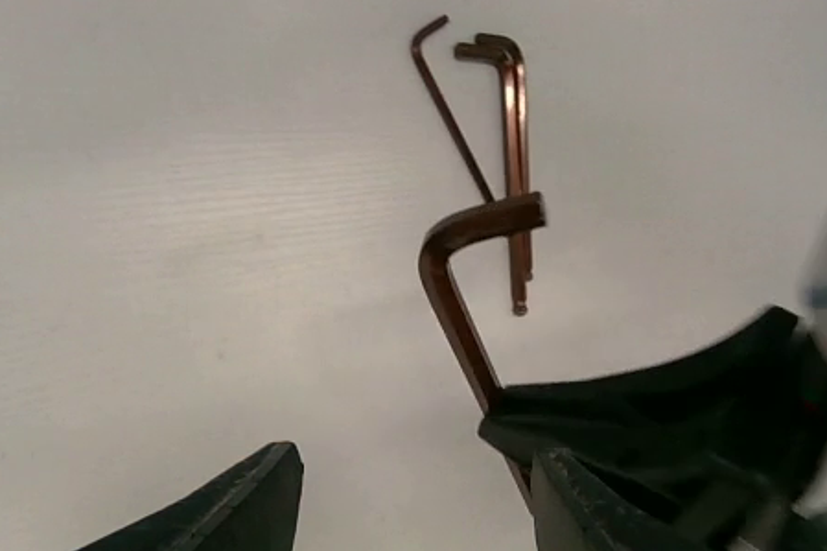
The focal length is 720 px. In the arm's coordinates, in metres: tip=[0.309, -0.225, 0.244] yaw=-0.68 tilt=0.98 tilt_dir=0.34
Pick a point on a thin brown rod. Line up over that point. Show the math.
Thin brown rod: at (433, 26)
Going straight down, the gripper lands at: (133, 378)
Error right in the picture ≈ 0.158 m
Error up in the picture ≈ 0.184 m
Picture right, in the arm's axes = (cos(yaw), sin(yaw)) = (cos(-0.68), sin(-0.68)) = (0.778, -0.629)
Picture up, in the arm's axes = (-sin(yaw), cos(yaw)) = (0.629, 0.778)
Move = error right × picture right + error up × picture up = 0.158 × (0.778, -0.629) + 0.184 × (0.629, 0.778) = (0.239, 0.044) m
Goal = tip + move = (0.309, -0.225) + (0.239, 0.044) = (0.548, -0.181) m
Length of the move = √(0.239² + 0.044²) = 0.243 m
Lined up already (within 0.02 m)? 0.243 ≥ 0.02, so no
